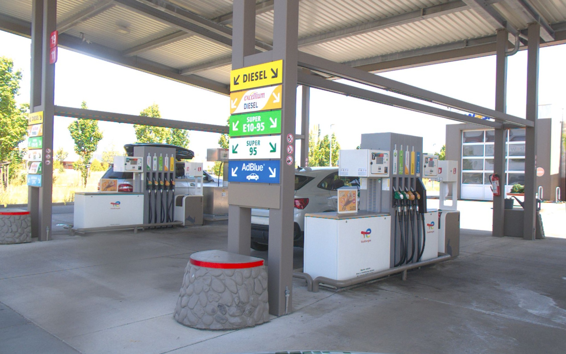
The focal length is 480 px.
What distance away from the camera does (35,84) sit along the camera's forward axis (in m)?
10.3

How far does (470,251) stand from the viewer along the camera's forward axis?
907cm

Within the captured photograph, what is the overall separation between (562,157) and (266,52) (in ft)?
74.3

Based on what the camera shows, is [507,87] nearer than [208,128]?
Yes

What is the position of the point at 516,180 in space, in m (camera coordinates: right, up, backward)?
(11.25, -0.29, -23.38)

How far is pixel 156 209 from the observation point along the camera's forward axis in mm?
12002

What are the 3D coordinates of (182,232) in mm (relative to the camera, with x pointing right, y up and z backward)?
(-2555, -1343, -11565)

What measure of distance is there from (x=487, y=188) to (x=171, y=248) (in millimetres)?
19661

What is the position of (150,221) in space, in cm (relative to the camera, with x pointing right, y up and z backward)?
(-342, -114, -1185)

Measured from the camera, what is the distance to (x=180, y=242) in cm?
984

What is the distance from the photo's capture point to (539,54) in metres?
10.8

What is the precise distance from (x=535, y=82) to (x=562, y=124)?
1467 centimetres

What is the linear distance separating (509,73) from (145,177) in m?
9.17

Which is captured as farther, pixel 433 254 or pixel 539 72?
pixel 539 72

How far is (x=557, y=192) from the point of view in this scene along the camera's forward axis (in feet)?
66.9

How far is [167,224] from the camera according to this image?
11981 mm

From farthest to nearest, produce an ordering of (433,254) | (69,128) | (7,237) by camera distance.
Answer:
(69,128), (7,237), (433,254)

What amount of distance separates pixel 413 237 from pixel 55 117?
759 cm

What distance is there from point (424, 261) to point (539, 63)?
6.36 metres

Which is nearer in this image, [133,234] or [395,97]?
[395,97]

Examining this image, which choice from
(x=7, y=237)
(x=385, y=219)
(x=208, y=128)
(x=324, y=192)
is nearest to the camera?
(x=385, y=219)

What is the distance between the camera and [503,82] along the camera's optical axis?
1128 centimetres

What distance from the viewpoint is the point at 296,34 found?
16.4 feet
